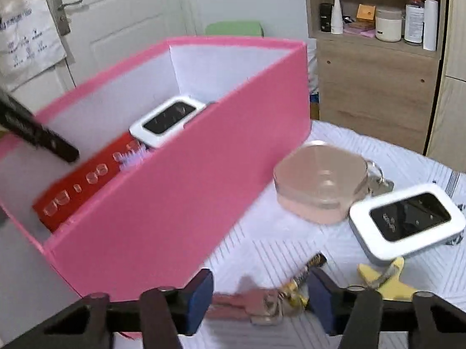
Q: If the photo were mistakenly rotated 180 degrees and then flipped left-to-right, which side of centre would the black screen be on, left or right?
A: Right
Q: If the pale pink rounded-square plastic case near (320, 184) were slid straight up to the top edge of the photo, would it still be in the right half?
A: Yes
